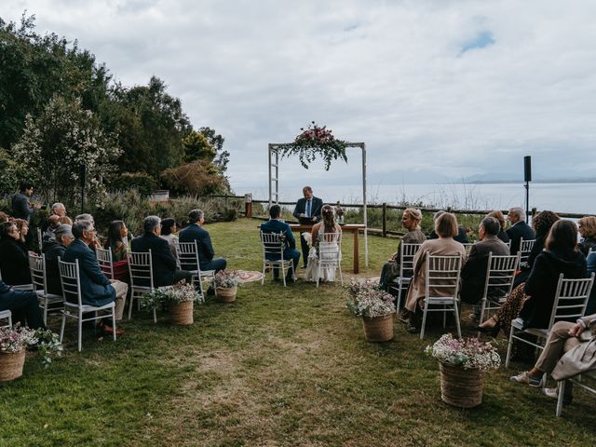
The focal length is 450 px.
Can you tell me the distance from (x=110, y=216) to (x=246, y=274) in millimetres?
7549

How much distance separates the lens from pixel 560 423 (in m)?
3.21

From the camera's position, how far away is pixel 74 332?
523cm

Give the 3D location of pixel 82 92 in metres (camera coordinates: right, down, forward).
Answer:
(-11.47, -6.96, 24.05)

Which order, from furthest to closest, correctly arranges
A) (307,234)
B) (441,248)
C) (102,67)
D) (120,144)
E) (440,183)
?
(102,67)
(120,144)
(440,183)
(307,234)
(441,248)

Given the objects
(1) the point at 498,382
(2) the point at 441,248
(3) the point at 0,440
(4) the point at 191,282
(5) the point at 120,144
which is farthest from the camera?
(5) the point at 120,144

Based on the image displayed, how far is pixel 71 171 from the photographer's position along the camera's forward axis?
13523 mm

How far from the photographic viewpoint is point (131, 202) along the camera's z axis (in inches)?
640

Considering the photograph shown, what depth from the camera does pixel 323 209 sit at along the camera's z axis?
7570mm

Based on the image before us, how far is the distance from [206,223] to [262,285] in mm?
10922

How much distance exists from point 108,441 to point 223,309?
10.7ft

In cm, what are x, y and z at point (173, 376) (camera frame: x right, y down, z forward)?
(-111, 137, 403)

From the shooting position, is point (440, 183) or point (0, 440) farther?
point (440, 183)

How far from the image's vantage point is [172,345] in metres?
4.81

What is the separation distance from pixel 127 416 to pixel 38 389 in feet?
3.23

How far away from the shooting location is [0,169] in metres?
13.8

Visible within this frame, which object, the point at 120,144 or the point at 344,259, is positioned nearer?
the point at 344,259

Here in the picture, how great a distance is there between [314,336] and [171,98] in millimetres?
29930

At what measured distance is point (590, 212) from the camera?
10.9m

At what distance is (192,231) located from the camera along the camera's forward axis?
647cm

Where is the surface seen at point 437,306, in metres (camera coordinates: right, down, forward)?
(1.66, 1.00, 5.40)

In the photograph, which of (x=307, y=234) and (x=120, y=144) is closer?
(x=307, y=234)

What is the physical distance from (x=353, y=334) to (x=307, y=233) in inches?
166
